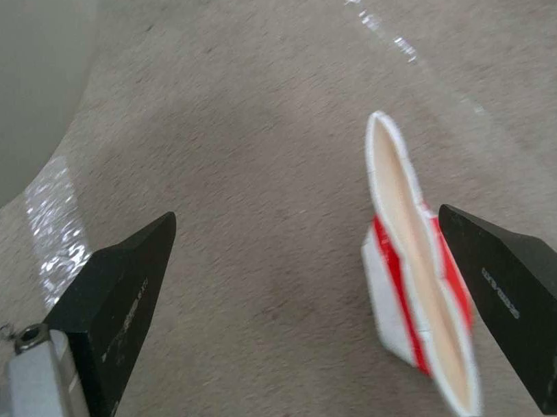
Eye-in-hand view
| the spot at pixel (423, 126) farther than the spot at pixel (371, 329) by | 8.6 centimetres |
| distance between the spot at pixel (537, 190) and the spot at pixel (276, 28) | 33.1 centimetres |
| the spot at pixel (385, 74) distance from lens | 39.1 centimetres |
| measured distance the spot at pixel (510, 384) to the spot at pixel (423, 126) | 19.7 centimetres |
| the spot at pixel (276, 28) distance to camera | 45.4 centimetres |
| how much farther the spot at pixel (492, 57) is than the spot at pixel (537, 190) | 8.2 centimetres |
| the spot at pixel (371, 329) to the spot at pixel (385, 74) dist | 23.2 centimetres |
